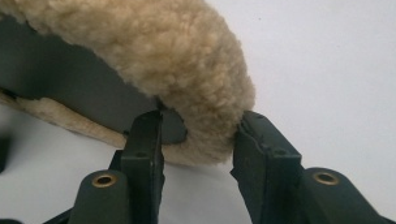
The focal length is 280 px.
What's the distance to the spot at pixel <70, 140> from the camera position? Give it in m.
0.176m or so.
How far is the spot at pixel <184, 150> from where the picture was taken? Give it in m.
0.125m, roughly.
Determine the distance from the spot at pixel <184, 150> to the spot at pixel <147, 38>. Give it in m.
Estimated: 0.065m.
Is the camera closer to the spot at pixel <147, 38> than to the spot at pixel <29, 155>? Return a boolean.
True
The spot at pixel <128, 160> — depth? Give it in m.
Its depth is about 0.070m.
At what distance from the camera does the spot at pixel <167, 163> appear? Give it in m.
The depth is 0.164m.
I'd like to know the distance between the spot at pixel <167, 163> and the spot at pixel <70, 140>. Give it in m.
Estimated: 0.066m.
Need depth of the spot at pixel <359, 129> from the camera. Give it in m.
Roughly 0.184m from the viewpoint.
